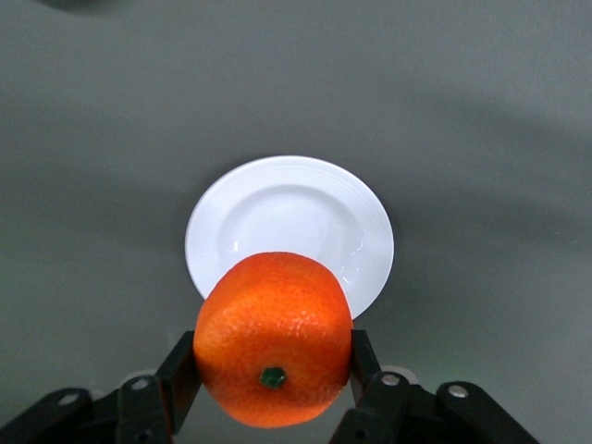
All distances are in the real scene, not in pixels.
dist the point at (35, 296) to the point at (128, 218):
16.9 cm
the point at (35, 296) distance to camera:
43.9 cm
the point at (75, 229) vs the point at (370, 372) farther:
The point at (75, 229)
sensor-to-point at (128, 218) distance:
40.0 cm
